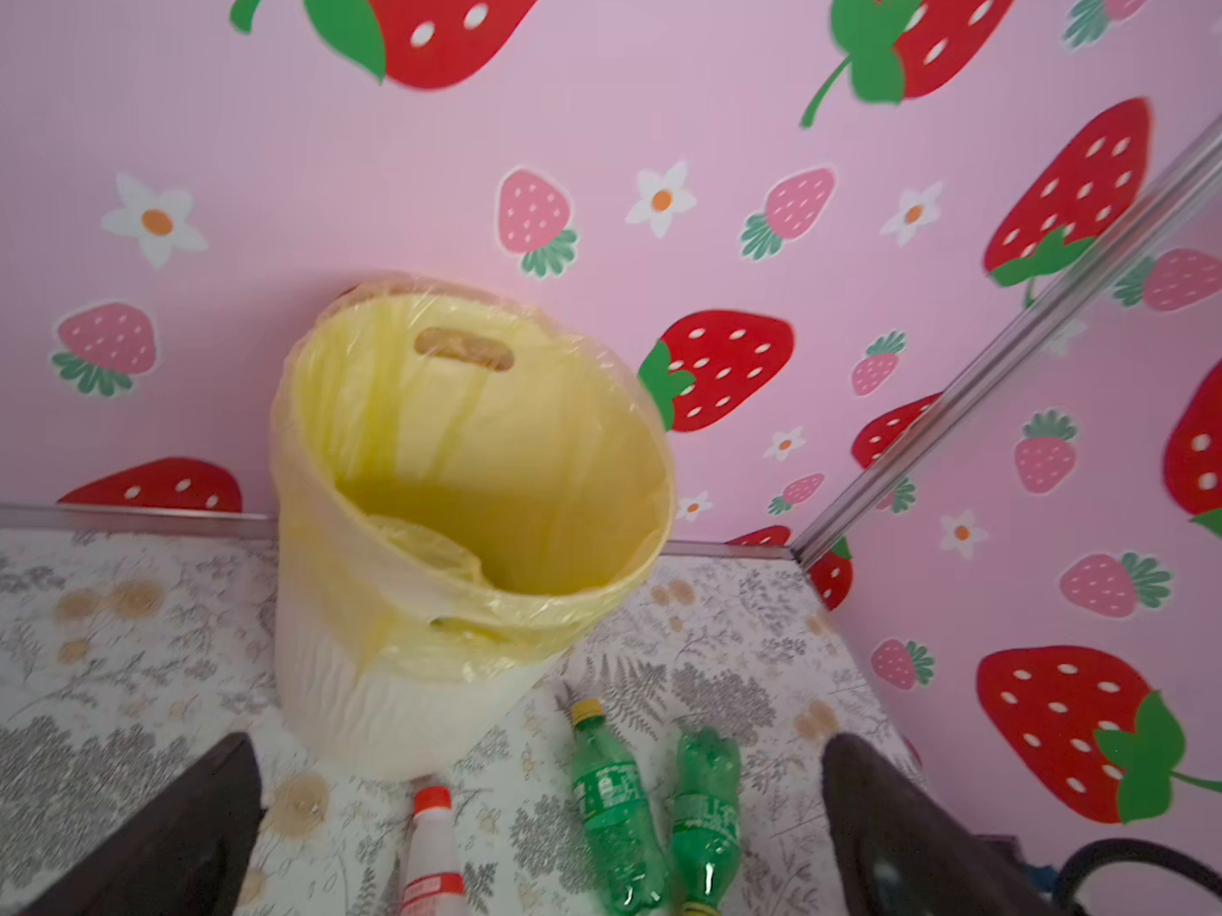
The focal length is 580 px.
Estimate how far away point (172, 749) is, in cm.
44.3
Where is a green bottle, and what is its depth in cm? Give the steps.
Location: (710, 758)
Edge pixels: (673, 826), (738, 826)
Apparent size = 738 − 673 = 65 px
Physical size ≈ 5.9 cm
Distance = focal length × physical size ÷ apparent size = 580 × 5.9 ÷ 65 = 52.6 cm
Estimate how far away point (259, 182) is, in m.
0.41
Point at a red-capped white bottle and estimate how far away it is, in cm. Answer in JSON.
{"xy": [434, 894], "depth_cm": 41.0}
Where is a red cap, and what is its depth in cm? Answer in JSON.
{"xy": [434, 797], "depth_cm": 47.0}
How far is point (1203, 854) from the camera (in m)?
0.56
